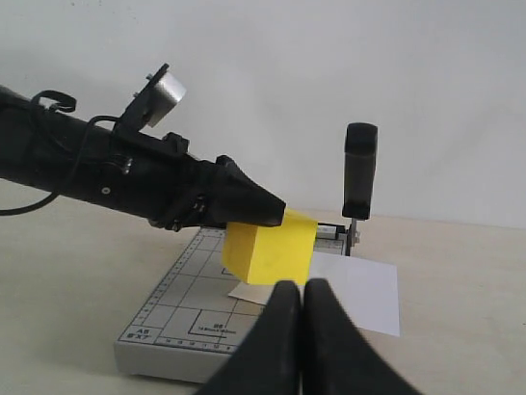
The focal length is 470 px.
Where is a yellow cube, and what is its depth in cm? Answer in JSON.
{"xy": [261, 254], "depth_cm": 39.3}
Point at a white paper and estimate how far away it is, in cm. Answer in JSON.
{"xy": [364, 285], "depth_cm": 47.0}
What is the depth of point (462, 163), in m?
0.655
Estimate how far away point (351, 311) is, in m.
0.431
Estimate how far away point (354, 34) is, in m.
0.615
